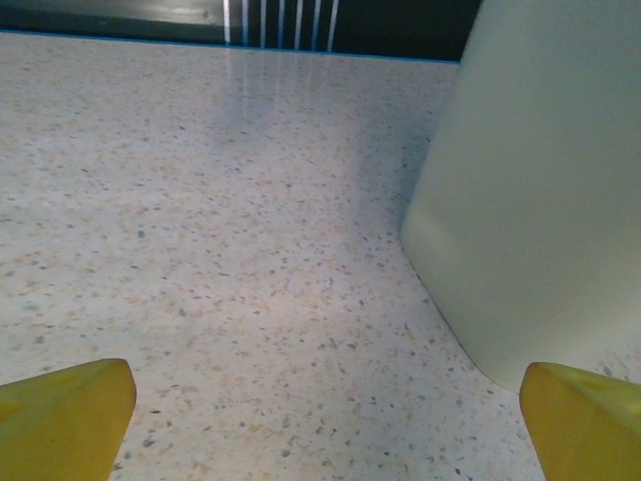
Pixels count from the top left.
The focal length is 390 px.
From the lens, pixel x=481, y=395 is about 7.1 inches away.
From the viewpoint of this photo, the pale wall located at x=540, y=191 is 5.5 inches away.
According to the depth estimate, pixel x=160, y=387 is 6.4 inches from the camera.
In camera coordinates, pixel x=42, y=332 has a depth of 6.8 inches.
